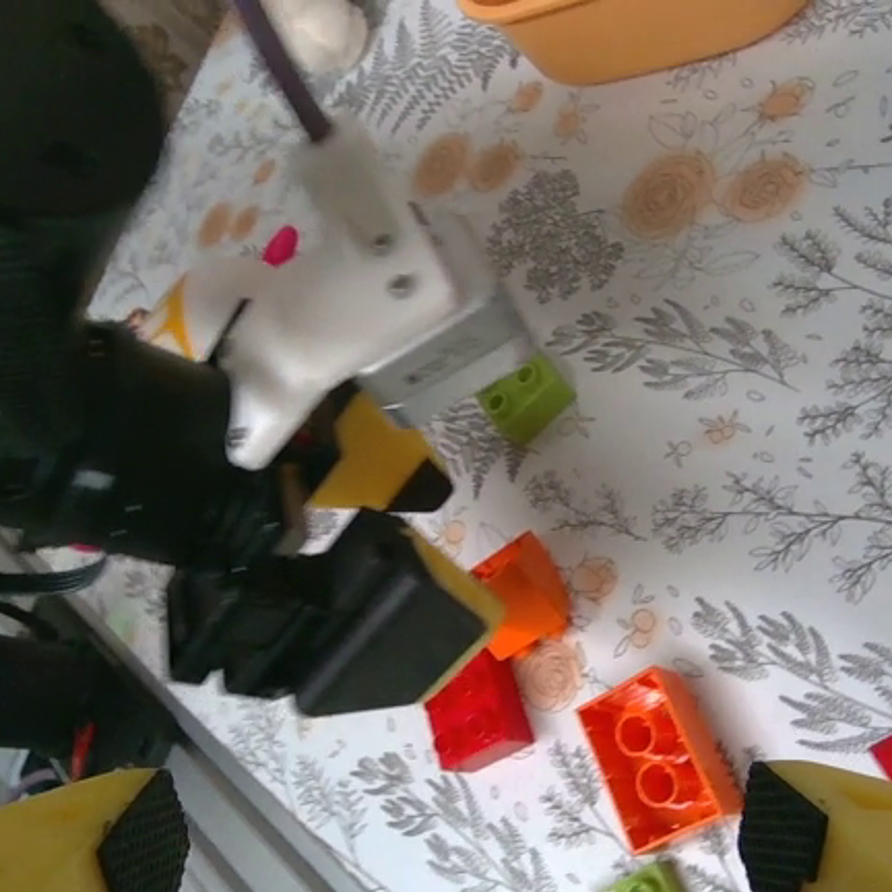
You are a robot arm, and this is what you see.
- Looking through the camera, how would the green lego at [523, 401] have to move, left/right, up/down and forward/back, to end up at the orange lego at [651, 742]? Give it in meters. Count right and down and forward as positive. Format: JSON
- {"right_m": 0.033, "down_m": 0.113, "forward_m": -0.075}
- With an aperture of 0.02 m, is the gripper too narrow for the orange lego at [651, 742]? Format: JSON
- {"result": true}
